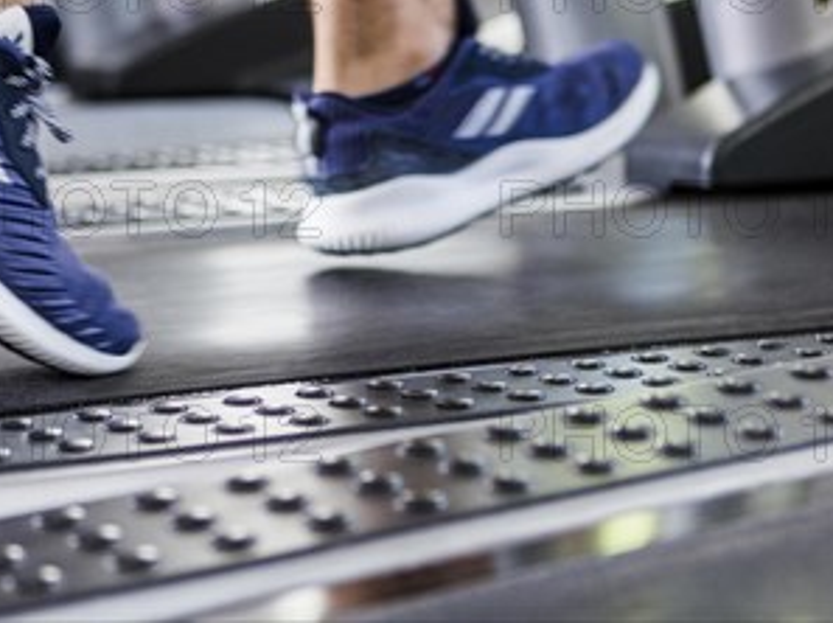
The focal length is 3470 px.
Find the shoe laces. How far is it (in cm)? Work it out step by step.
Position in the image: (35, 105)
Opposite edges: (29, 54), (43, 175)
Apparent size = sqrt((43 - 29)**2 + (175 - 54)**2) = 122 px
Real size ~ 6.1 cm
Depth = focal length * real size / apparent size = 3470 * 6.1 / 122 = 173.5 cm
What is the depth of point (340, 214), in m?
2.146
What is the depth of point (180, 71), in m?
3.799
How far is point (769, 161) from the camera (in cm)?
256.9
